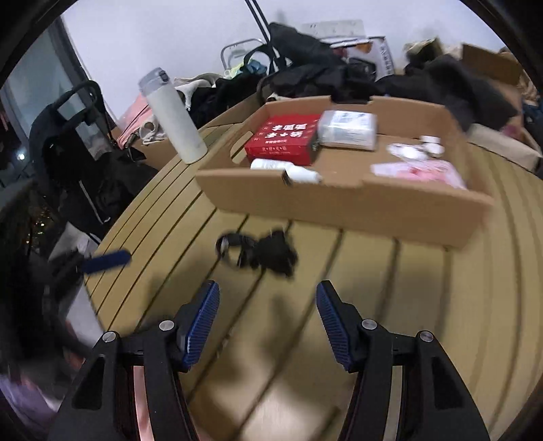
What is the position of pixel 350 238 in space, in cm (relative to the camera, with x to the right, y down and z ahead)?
(8.2, 0.9, 19.6)

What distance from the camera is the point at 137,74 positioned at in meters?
1.046

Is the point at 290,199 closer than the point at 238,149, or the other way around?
the point at 290,199

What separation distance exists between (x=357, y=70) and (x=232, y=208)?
69.7 cm

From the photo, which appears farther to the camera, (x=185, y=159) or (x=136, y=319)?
(x=185, y=159)

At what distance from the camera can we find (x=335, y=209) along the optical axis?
18.6 cm

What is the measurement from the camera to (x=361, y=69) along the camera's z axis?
20.85 inches

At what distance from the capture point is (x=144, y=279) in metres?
0.254

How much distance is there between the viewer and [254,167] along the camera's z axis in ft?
0.906

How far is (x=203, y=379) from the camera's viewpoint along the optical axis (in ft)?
0.496

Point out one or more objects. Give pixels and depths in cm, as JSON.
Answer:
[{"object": "cardboard box", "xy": [339, 204], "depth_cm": 17.7}, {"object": "table", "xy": [390, 305], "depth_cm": 14.4}, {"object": "white packet", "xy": [349, 131], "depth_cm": 24.6}, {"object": "red carton", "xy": [285, 139], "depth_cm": 28.0}, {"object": "white bottle", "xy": [172, 115], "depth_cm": 33.5}]

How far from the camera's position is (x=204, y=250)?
250 mm

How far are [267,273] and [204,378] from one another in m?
0.122

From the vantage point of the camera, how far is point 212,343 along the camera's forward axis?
17.3 centimetres

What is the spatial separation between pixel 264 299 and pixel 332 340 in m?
0.111

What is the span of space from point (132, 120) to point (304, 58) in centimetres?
112.2

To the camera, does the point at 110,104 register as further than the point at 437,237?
Yes

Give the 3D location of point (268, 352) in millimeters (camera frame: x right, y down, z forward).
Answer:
(1, 103, 154)
